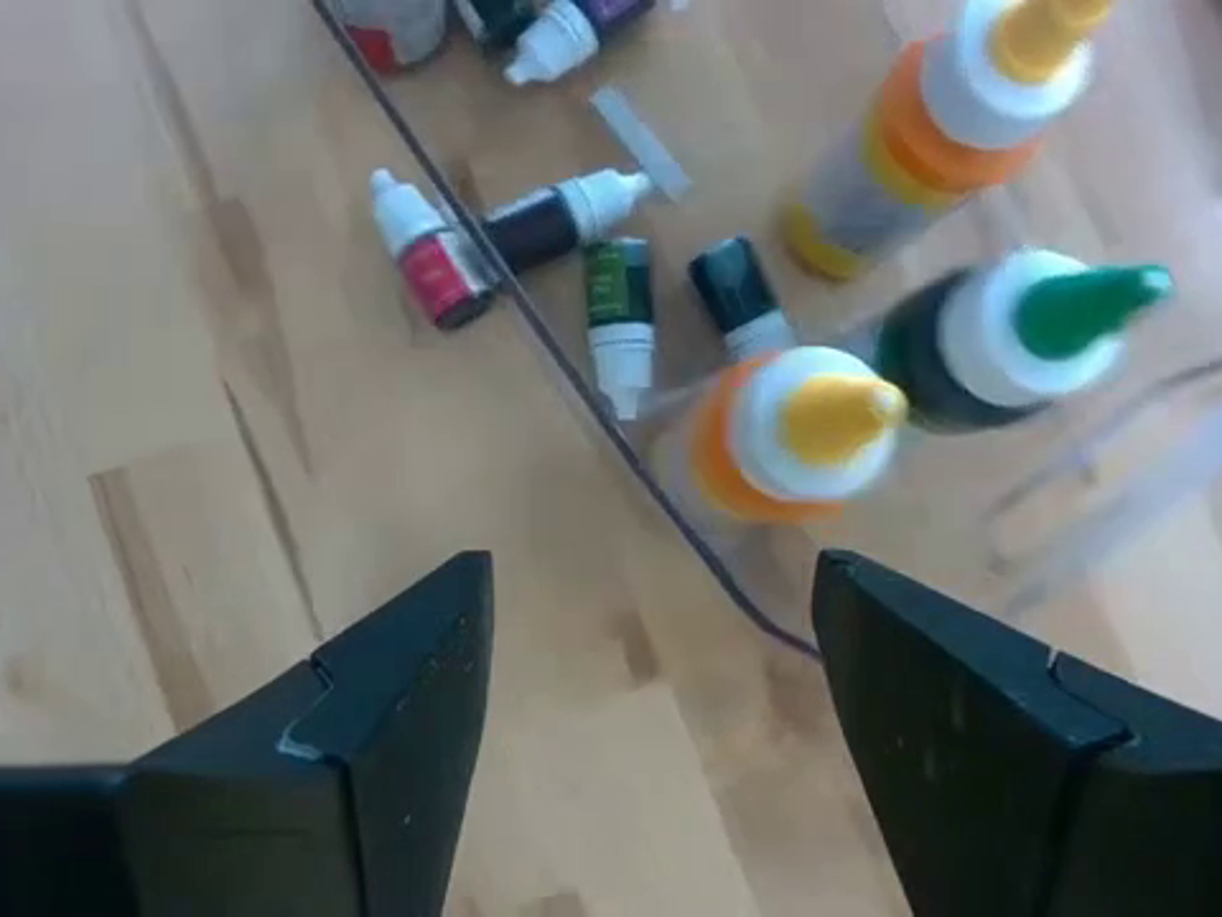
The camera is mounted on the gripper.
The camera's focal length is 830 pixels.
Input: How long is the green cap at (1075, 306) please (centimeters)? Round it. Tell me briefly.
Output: It comes to about 2 centimetres.
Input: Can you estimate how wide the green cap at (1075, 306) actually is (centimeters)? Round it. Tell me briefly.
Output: Probably around 1 centimetre.
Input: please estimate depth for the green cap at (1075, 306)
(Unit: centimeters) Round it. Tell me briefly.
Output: Estimated at 14 centimetres.
